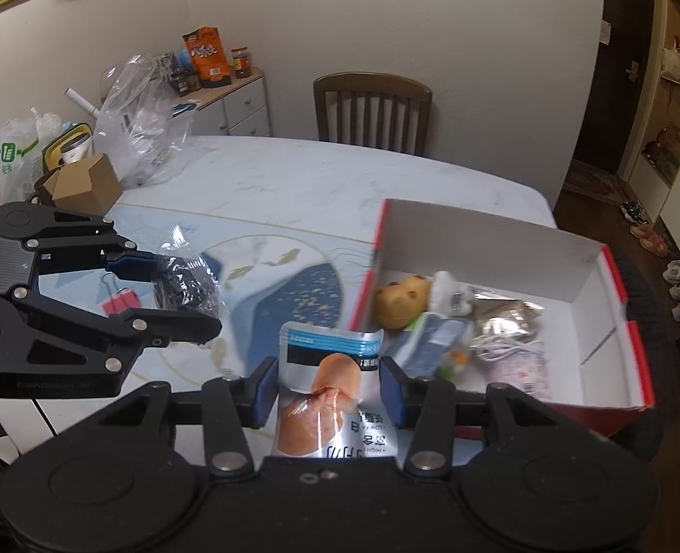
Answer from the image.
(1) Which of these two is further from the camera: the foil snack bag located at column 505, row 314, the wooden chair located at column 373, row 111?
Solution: The wooden chair.
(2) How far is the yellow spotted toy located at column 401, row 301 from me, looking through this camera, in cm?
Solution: 32.9cm.
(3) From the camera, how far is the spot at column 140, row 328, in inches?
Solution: 5.2in.
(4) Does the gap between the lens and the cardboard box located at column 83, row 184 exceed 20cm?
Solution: Yes.
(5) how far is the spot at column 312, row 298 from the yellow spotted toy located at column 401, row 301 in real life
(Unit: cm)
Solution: 11.9cm.
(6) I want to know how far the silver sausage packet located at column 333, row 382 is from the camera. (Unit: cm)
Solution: 14.2cm.
